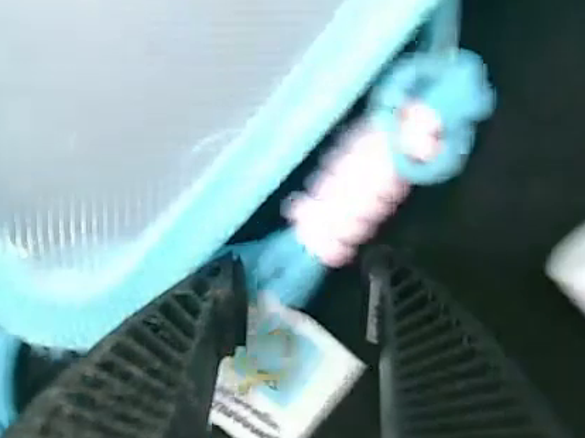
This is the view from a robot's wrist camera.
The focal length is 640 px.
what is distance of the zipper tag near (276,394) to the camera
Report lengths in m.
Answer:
0.137m.
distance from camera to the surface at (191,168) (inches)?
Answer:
5.2in.
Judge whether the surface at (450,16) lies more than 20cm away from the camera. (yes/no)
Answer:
No.
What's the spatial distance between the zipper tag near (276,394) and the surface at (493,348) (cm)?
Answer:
5.2cm.
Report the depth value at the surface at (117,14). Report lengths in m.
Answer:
0.131m.
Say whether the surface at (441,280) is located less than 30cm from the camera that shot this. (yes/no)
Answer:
Yes.
